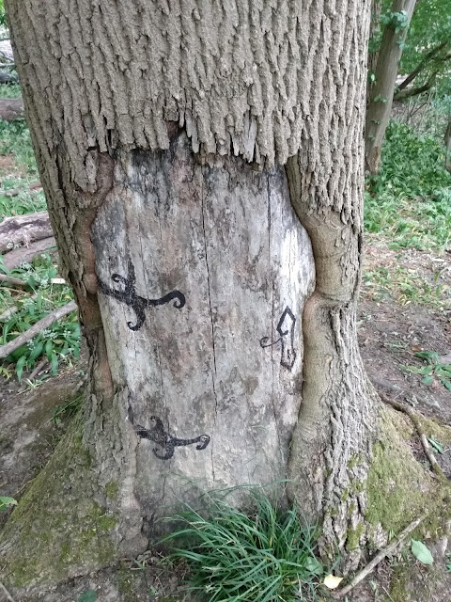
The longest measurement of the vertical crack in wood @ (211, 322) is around 0.68m.
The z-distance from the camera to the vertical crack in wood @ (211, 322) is 1.55m.
